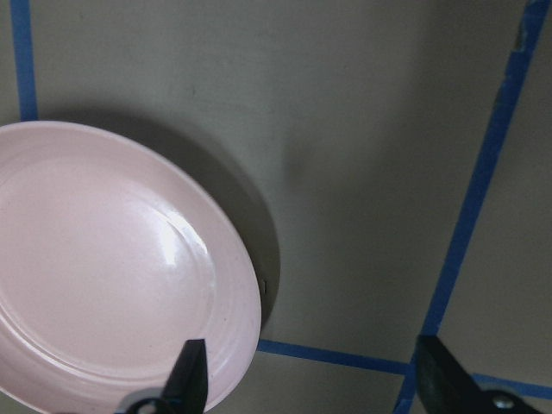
So how far is the spot at (357,218) from the spot at (83,160) in cm? Return JSON.
Answer: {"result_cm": 14.7}
distance from camera to the spot at (453,327) in cm? Return JSON.
Answer: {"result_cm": 23.2}
At what distance from the camera does the spot at (14,247) appear in cm? Return JSON.
Answer: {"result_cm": 23.4}
